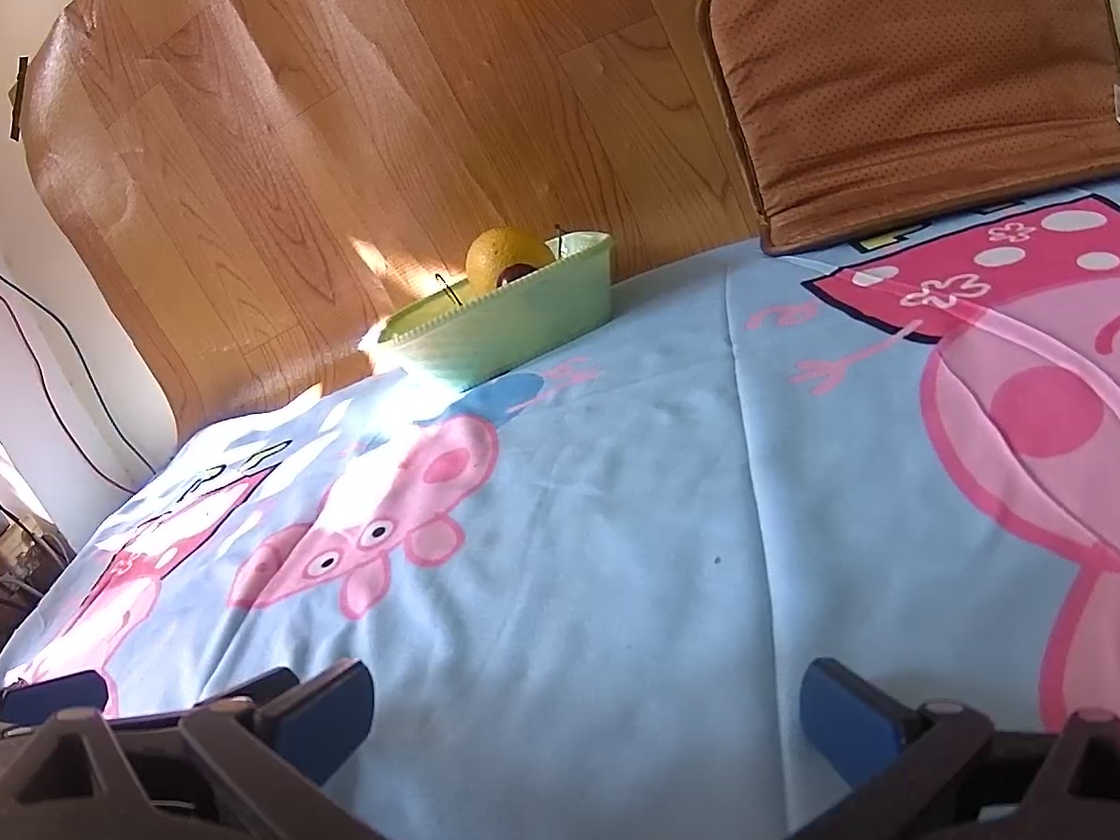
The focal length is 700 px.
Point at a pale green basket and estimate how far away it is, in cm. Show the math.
Position in the image: (472, 342)
Opposite edges: (398, 365), (610, 265)
Size in pixels = sqrt((610 - 398)**2 + (365 - 265)**2) = 234 px
True size ~ 15.3 cm
Depth = focal length * true size / size in pixels = 700 * 15.3 / 234 = 45.8 cm
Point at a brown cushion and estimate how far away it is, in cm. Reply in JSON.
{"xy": [909, 67], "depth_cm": 43.8}
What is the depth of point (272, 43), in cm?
49.2
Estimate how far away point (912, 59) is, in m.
0.431
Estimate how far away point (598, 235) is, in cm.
47.8
